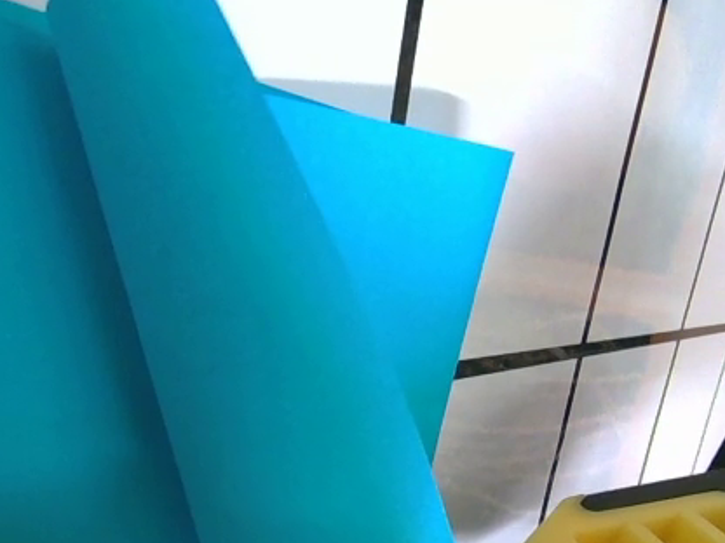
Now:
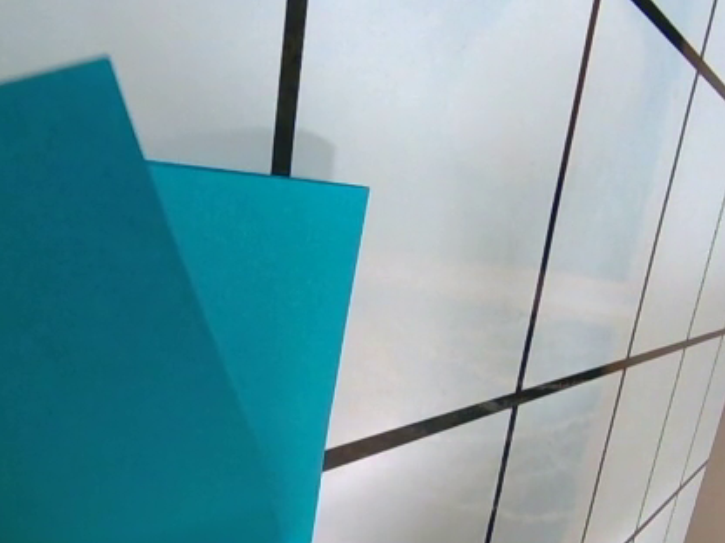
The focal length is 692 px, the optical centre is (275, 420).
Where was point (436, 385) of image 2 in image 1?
[516, 324]
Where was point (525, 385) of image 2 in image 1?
[589, 340]
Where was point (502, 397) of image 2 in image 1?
[569, 346]
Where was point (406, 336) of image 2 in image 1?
[495, 273]
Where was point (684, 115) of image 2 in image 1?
out of view
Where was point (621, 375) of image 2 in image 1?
[675, 345]
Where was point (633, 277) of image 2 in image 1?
[690, 248]
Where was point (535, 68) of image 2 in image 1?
[614, 35]
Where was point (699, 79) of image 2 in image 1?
out of view
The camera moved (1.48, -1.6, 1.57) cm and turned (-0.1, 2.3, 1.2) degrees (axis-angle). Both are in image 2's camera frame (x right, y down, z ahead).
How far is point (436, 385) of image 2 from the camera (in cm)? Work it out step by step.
Match in image 1: (516, 324)
Lens distortion: small
With the camera's turn undone = (516, 324) rotated by (0.1, -2.3, -1.2) degrees = (483, 319)
Shift in y = 319 - 385 = -66 px
Pixels from centre = 319 - 420 = -101 px
Depth = (focal length * move down - pixels from centre * move ahead) / shift = (692 * (-1.6) - (-101) * 1.57) / (-66) = (-1107.2 - (-158.57)) / (-66) = -948.63 / (-66) = 14.4 cm
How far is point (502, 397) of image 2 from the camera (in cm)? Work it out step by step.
Match in image 1: (569, 346)
Lens distortion: small
With the camera's turn undone = (569, 346) rotated by (0.1, -2.3, -1.2) degrees = (535, 340)
Shift in y = 340 - 397 = -57 px
Pixels from centre = 340 - 420 = -80 px
Depth = (focal length * move down - pixels from centre * move ahead) / shift = (692 * (-1.6) - (-80) * 1.57) / (-57) = (-1107.2 - (-125.6)) / (-57) = -981.6 / (-57) = 17.2 cm
